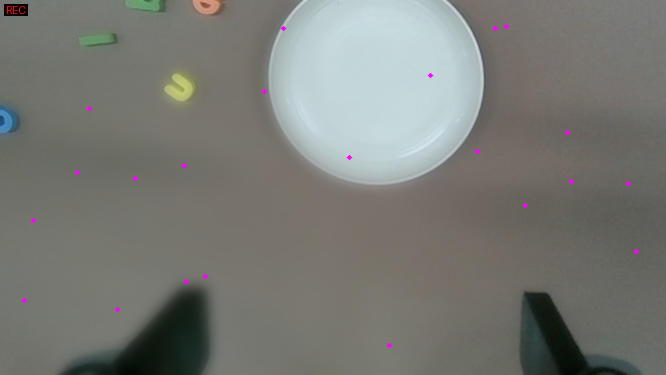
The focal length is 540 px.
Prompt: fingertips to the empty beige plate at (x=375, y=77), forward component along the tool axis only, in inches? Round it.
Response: 14 inches.

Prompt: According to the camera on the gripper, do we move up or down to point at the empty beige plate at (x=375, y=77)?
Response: Up.

